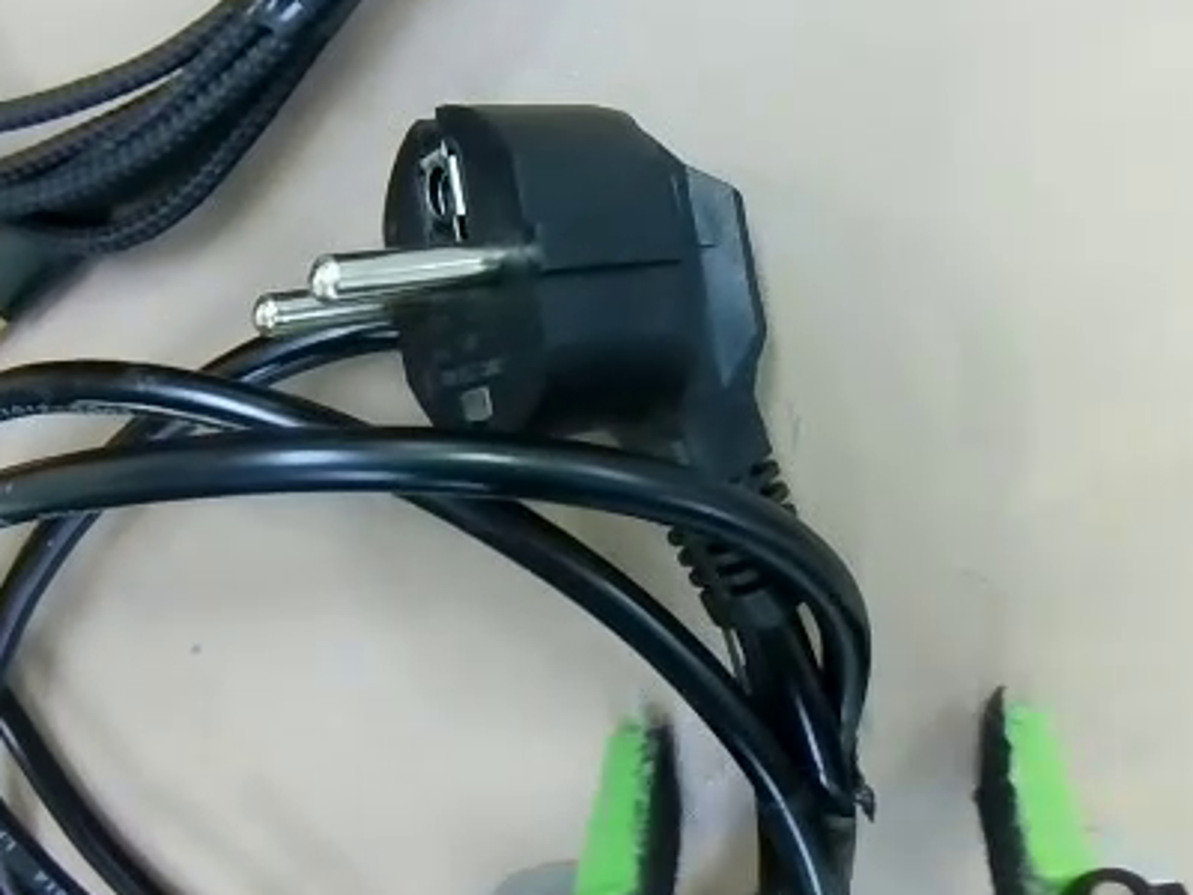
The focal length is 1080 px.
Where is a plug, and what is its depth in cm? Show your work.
Position in the image: (565, 284)
Edge pixels: (504, 430), (566, 108)
Size in pixels = sqrt((566 - 504)**2 + (430 - 108)**2) = 328 px
Real size ~ 3.5 cm
Depth = focal length * real size / size in pixels = 1080 * 3.5 / 328 = 11.5 cm
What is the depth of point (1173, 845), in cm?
15.2
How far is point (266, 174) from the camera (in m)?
0.144
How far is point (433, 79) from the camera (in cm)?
13.7
